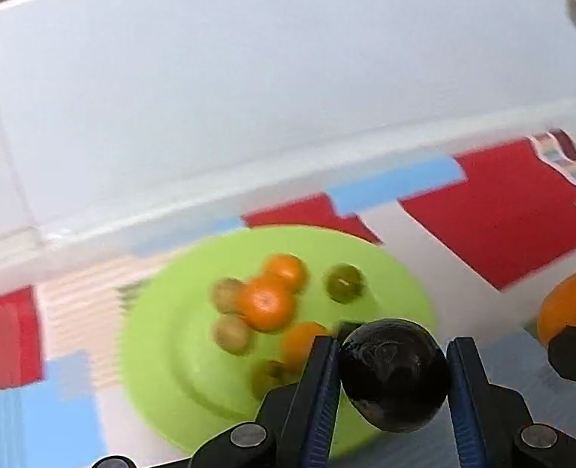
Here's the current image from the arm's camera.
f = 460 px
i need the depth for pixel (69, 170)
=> Estimated at 0.355 meters.
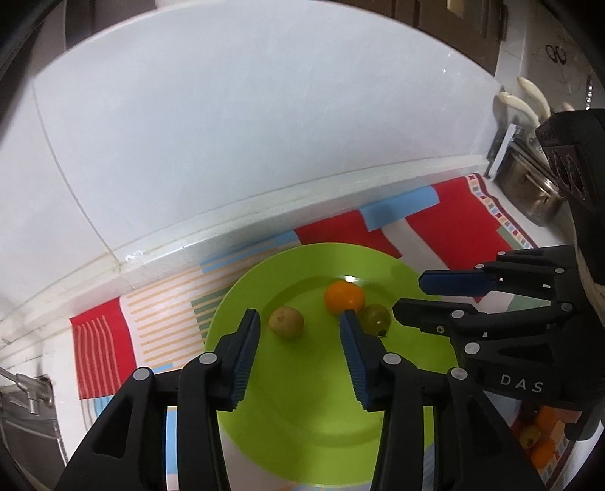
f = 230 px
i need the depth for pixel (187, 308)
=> Estimated at 0.199 meters.
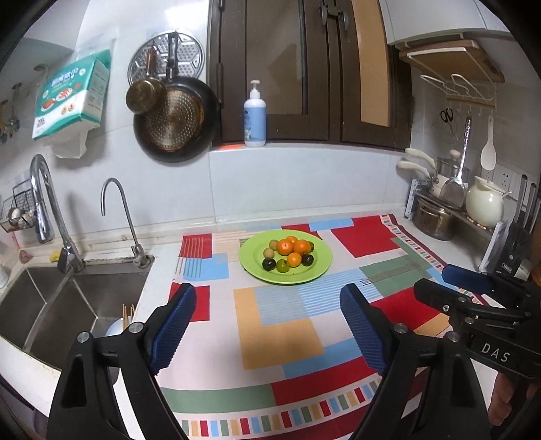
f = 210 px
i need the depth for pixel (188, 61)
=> Estimated at 0.363 meters.
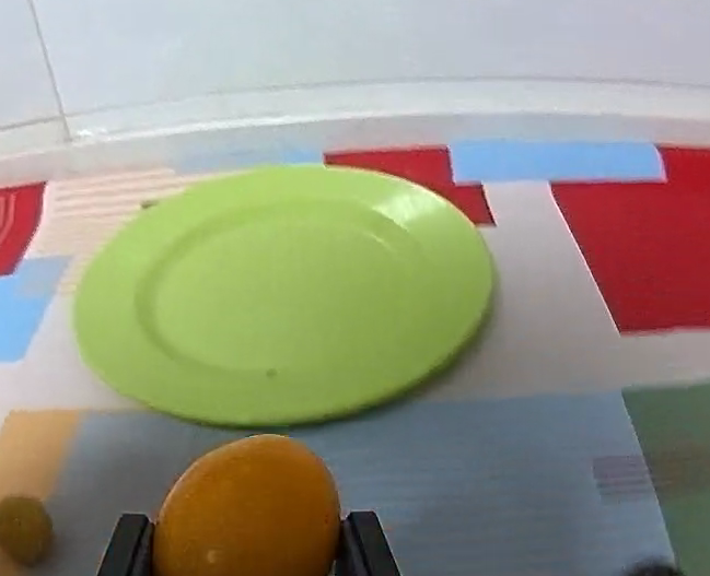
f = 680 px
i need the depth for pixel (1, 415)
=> Estimated at 0.292 meters.
